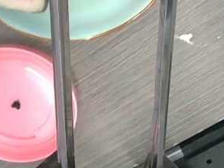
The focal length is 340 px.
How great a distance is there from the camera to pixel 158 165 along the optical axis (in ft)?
0.38

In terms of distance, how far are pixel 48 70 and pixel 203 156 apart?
0.628 feet

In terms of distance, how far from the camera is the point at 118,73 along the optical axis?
336 mm

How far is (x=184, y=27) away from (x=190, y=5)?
20 millimetres

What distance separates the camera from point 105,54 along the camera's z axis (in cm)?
33.0

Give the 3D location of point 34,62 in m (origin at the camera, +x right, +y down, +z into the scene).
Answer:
(-0.074, -0.020, 0.323)

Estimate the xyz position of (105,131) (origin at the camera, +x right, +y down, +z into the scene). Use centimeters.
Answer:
(-0.8, 5.1, 35.9)

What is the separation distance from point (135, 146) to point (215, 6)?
0.17 metres

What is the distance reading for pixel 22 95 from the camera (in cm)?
33.8

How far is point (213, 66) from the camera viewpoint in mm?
334

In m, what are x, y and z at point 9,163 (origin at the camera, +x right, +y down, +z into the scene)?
(-0.116, 0.090, 0.373)

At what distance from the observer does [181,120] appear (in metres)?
0.35

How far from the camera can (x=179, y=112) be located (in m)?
0.35

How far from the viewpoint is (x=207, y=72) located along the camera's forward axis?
1.104 feet

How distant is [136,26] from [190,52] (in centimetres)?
5.9

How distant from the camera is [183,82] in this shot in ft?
1.12

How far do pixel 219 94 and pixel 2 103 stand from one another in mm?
222
